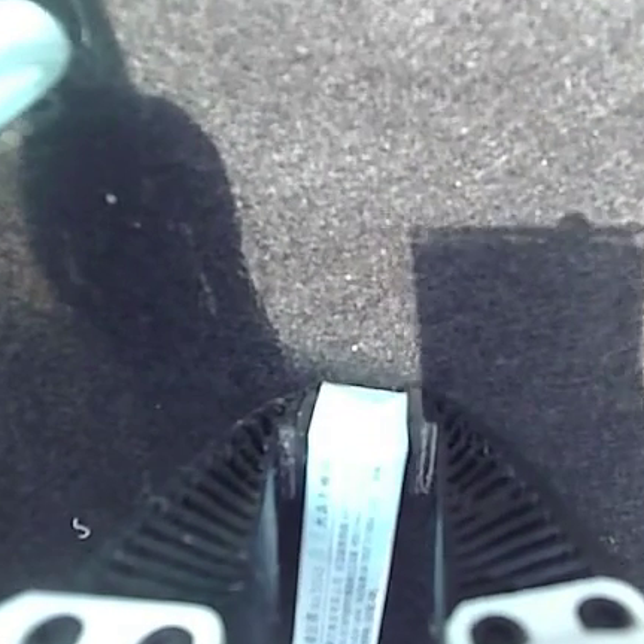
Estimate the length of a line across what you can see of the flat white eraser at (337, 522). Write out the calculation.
Actual span ≈ 1.6 cm
Edge pixels: (302, 520), (395, 527)
Span in the image = √((395 - 302)² + (527 - 520)²) = 93 px
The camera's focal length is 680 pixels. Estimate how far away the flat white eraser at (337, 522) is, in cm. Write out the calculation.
Distance = focal length × actual span / span in the image = 680 × 1.6 / 93 = 11.7 cm
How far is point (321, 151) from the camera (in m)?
0.103
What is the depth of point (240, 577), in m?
0.083
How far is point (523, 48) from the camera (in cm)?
9.5
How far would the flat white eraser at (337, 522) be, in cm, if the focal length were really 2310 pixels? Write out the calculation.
Distance = focal length × actual span / span in the image = 2310 × 1.6 / 93 = 39.7 cm
